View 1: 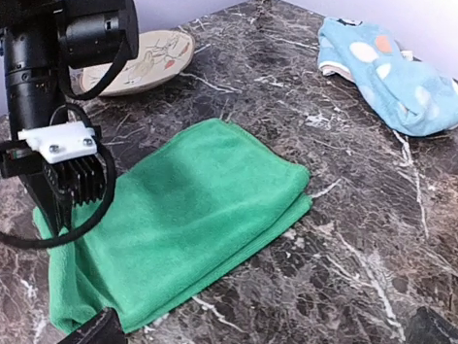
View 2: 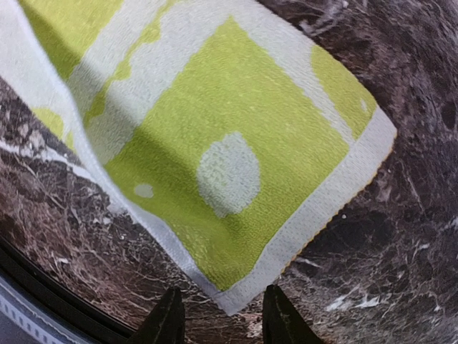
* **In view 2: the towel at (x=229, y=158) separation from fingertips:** 6.1 centimetres
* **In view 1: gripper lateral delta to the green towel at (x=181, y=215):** 7.8 centimetres left
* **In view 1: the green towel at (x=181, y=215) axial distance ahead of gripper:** 18.5 centimetres
